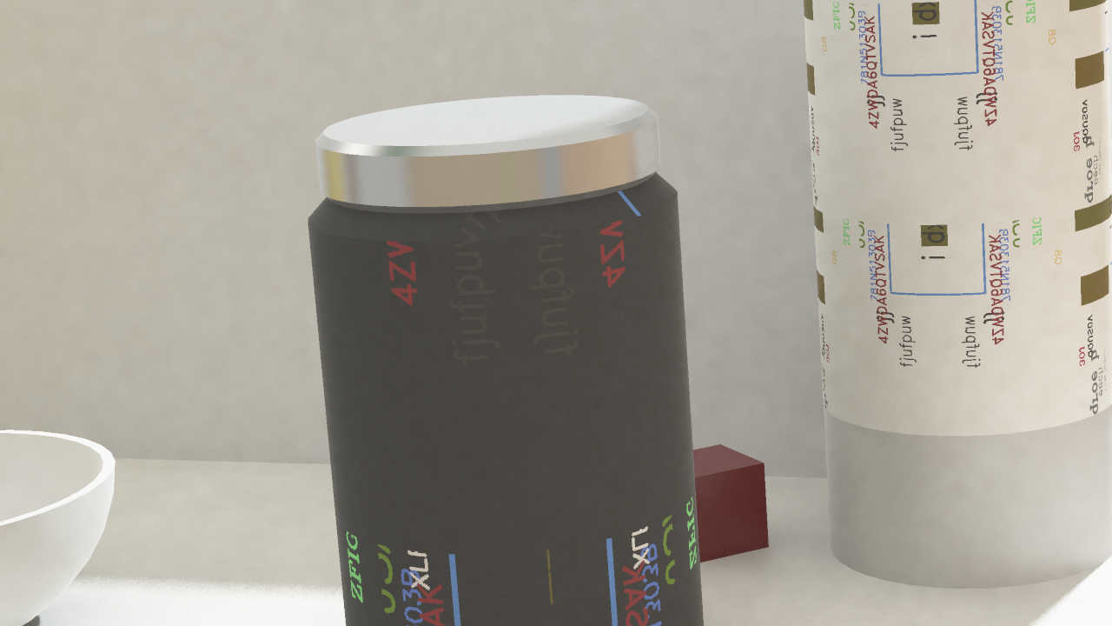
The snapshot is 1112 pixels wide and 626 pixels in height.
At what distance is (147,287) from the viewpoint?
0.783 m

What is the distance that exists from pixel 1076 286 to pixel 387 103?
9.05 inches

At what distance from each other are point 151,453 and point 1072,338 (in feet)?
1.054

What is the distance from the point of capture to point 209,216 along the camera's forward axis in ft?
2.526

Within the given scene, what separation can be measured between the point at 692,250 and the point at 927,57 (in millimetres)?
144

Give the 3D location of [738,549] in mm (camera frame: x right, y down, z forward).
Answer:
(49, 64, 660)

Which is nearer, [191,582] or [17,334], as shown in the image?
[191,582]

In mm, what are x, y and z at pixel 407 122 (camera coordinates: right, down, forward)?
(-34, -44, 568)

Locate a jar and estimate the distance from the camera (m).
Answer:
(506, 366), 0.532 m

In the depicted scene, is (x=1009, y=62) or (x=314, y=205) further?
(x=314, y=205)

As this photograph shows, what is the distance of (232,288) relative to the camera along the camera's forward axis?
0.773m

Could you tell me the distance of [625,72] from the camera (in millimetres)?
715

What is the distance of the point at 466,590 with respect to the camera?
544 mm

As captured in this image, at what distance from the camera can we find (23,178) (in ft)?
2.588

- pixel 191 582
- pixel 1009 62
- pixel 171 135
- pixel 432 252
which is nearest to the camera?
pixel 432 252

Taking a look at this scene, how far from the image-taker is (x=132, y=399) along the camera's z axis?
794 millimetres

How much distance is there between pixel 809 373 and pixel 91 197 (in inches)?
9.35

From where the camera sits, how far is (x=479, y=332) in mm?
530
